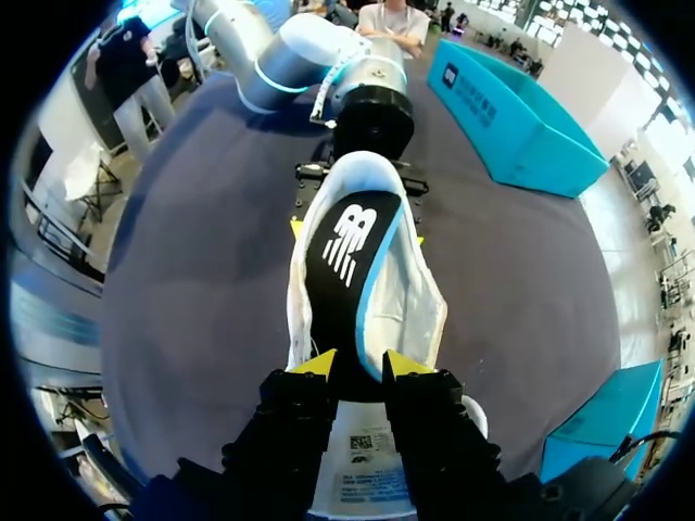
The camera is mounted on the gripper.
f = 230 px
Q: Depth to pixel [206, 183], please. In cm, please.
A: 25 centimeters
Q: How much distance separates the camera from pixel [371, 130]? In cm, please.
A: 17 centimeters
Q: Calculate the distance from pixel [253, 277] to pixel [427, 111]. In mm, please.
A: 423 millimeters
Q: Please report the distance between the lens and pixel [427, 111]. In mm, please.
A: 362 millimeters
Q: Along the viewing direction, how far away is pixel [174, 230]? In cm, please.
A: 22 centimeters
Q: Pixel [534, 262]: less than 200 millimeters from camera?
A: No
